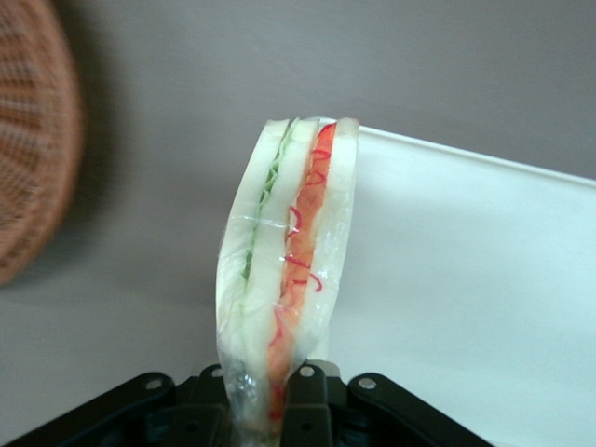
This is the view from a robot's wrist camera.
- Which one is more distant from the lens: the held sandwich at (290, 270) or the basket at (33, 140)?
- The basket.
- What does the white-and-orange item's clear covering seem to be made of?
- It seems to be made of thin, transparent plastic.
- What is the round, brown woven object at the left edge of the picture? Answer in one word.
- Basket
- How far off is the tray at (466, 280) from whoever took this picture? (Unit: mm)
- 294 mm.
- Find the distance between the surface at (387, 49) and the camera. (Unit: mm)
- 251 mm.
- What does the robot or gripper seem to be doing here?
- It seems to be picking up or moving a wrapped sandwich.
